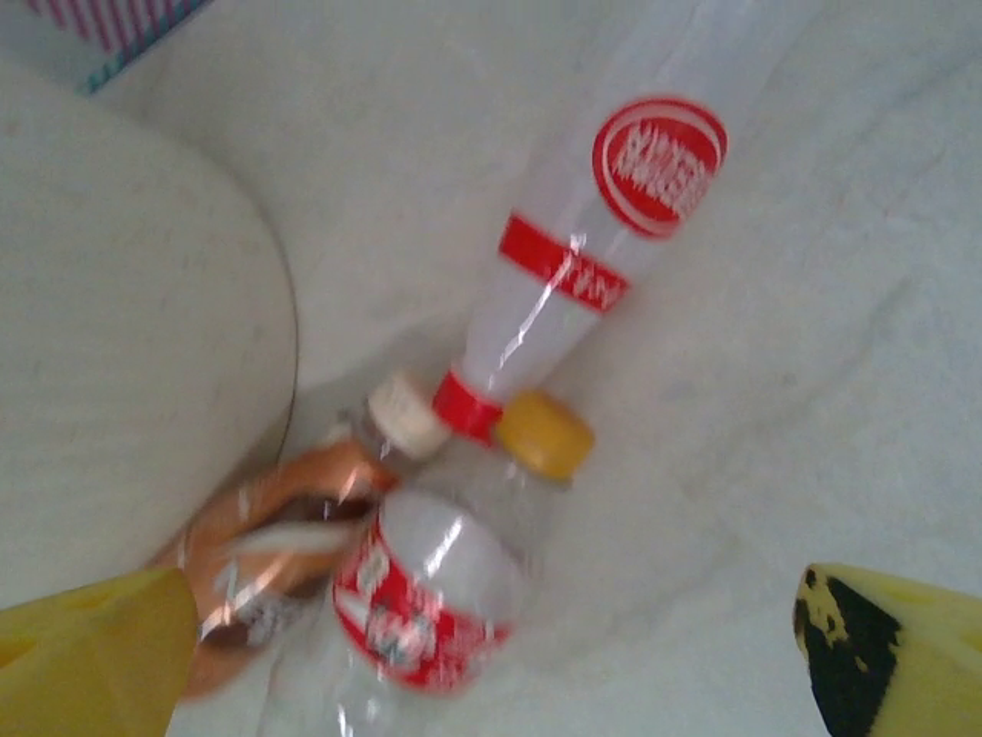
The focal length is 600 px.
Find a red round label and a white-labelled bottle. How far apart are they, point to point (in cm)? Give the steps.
Red round label: at (660, 149), depth ≈ 16.5 cm
White-labelled bottle: at (616, 183), depth ≈ 16.9 cm
Difference across the image ≈ 1.4 cm
Depth difference = 16.9 - 16.5 = 0.4 cm
Distance = √(difference across the image² + depth difference²) = √(1.4² + 0.4²) = 1.5 cm
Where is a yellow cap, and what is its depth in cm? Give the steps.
Pixel: (540, 430)
Edges: (505, 409), (582, 460)
Size in pixels = √((582 - 505)² + (460 - 409)²) = 92 px
Actual size ≈ 2.8 cm
Distance = focal length × actual size / size in pixels = 600 × 2.8 / 92 = 18.3 cm
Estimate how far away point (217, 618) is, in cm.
21.5
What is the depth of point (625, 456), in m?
0.215
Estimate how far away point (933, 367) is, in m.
0.179
